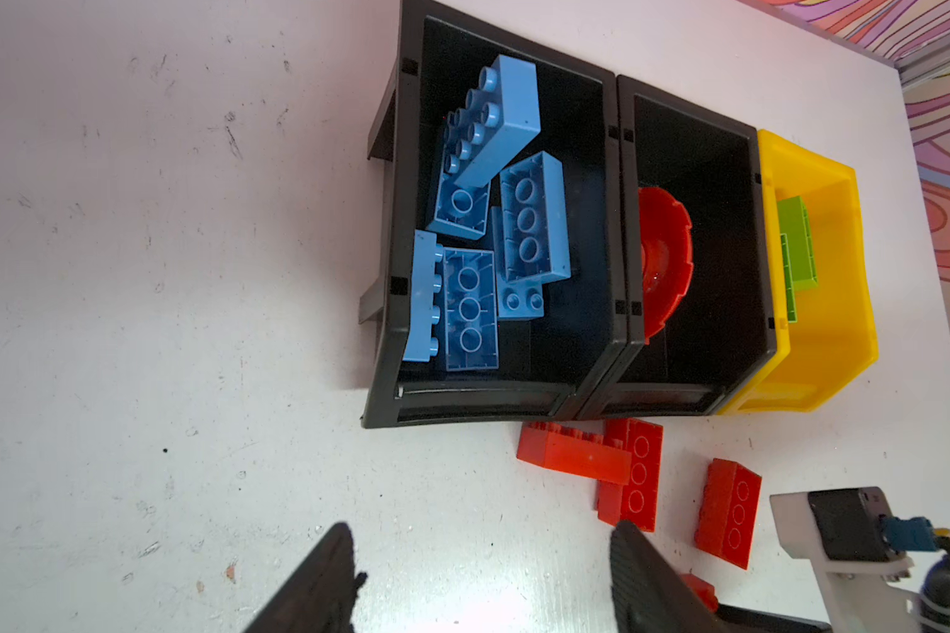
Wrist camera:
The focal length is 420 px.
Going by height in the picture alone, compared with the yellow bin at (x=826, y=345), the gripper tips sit lower.
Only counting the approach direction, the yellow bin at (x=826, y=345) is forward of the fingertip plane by 23 cm.
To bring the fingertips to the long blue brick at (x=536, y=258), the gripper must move 3 cm to the right, 1 cm up and 16 cm forward.
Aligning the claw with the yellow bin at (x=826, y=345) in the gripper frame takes 28 cm to the right and 9 cm down.
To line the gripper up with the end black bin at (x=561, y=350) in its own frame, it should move 5 cm to the right and 4 cm down.
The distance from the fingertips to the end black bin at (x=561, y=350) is 16 cm.
